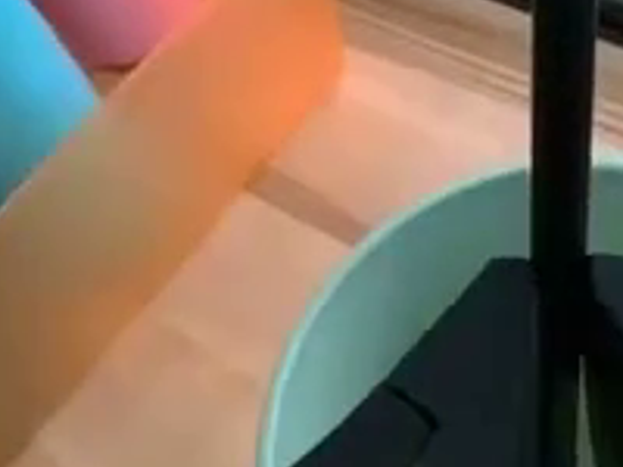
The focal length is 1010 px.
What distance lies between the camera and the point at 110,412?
28.2 centimetres

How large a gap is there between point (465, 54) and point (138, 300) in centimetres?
12.1

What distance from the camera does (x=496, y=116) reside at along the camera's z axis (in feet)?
0.96

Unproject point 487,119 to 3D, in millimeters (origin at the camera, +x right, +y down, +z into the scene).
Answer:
(53, -34, 294)

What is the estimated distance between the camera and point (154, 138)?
0.27m

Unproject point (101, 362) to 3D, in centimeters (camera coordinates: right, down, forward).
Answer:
(-5.5, 3.4, 29.2)

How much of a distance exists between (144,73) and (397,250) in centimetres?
11.6

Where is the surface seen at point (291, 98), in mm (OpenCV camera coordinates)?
(-5, -41, 307)

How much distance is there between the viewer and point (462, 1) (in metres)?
0.32

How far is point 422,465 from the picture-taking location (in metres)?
0.06

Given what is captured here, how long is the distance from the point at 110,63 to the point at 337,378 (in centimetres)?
21.5

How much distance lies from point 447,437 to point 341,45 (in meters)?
0.26

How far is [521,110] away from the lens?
0.29m

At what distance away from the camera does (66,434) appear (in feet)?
0.93

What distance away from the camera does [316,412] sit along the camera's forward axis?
5.94 inches

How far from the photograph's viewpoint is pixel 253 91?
0.949 ft
